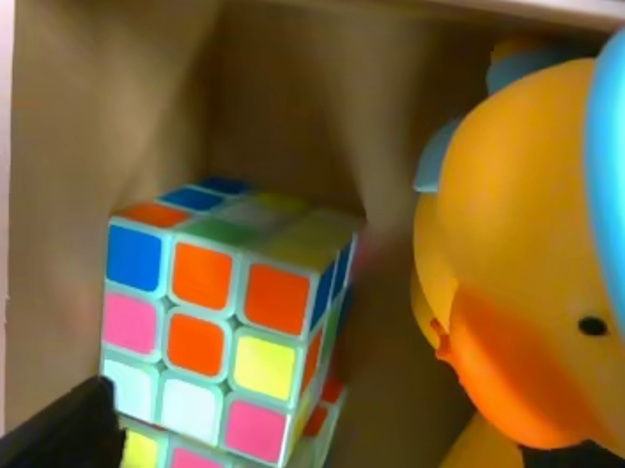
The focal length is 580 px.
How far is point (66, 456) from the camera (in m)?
0.076
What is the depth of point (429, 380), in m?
0.191
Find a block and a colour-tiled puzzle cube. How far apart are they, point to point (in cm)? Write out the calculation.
Block: at (192, 401), depth ≈ 14.9 cm
Colour-tiled puzzle cube: at (231, 256), depth ≈ 13.6 cm
Difference in the image plane ≈ 4.1 cm
Depth difference = 14.9 - 13.6 = 1.3 cm
Total distance = √(difference in the image plane² + depth difference²) = √(4.1² + 1.3²) = 4.3 cm
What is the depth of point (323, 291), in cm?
14.2
